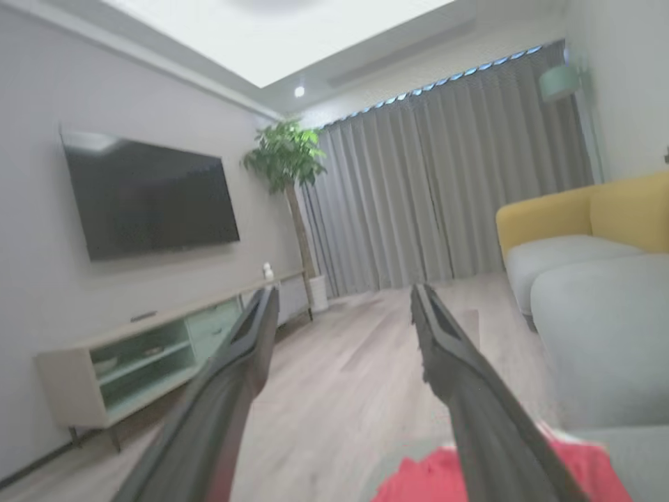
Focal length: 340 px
Question: Is the dark television under 1 metre across? Return a boolean.
Answer: true

Question: Someone wants to drag the plant to the dark television. Do they drag it right or left in the picture?
Answer: left

Question: The dark television stays put while the plant is moved to it. Is that move closer to the camera or farther from the camera?
Answer: closer

